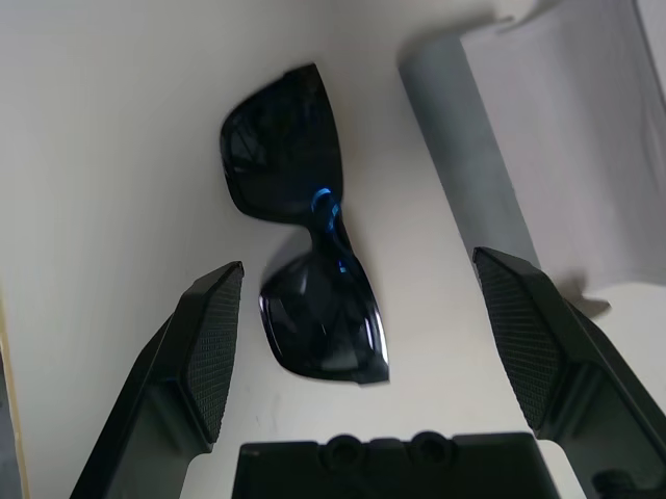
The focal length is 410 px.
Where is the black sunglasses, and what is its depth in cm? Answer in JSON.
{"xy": [312, 230], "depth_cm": 17.7}
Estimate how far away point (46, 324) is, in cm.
17.2
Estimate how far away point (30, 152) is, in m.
0.17
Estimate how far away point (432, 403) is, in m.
0.21
